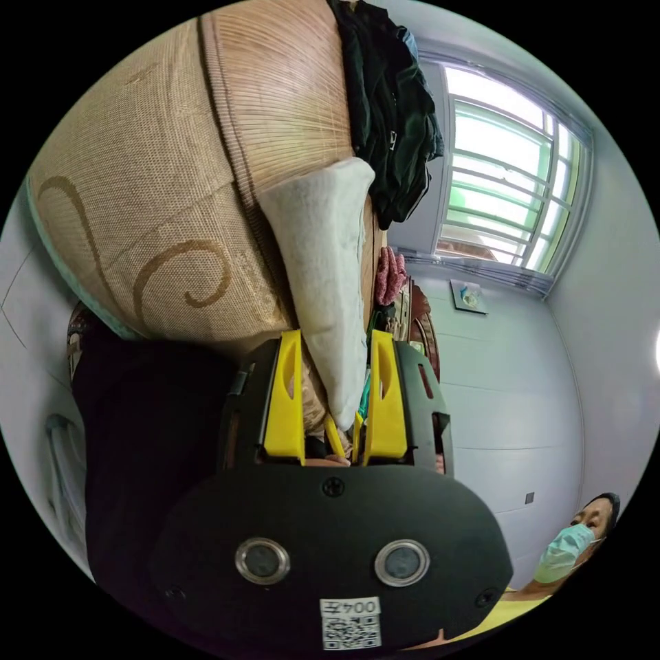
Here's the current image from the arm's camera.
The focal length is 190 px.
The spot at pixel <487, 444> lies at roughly 159 centimeters from the camera.
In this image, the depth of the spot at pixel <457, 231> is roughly 263 centimeters.
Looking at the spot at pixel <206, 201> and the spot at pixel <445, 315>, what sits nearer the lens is the spot at pixel <206, 201>.
